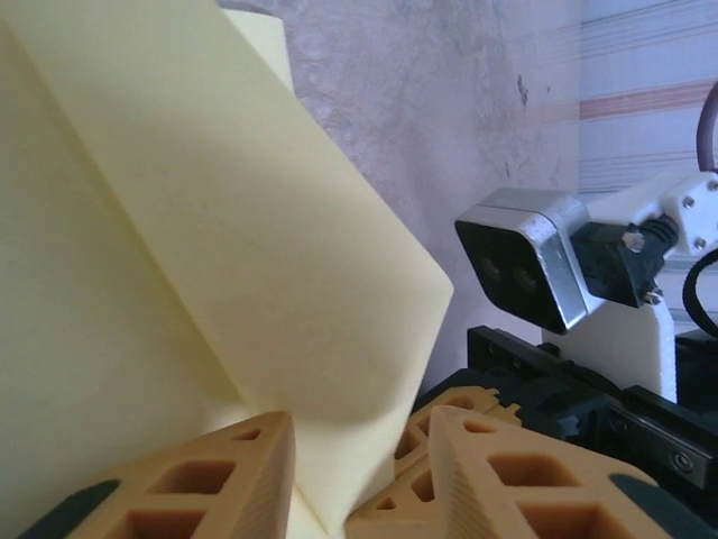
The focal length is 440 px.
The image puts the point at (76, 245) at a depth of 0.07 m.
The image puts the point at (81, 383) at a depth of 0.07 m.
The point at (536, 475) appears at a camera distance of 0.07 m.
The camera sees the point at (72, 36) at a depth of 0.07 m.
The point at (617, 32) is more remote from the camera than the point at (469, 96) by 0.36 m.
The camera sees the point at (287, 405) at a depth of 0.10 m.
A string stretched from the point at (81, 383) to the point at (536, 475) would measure 0.08 m.
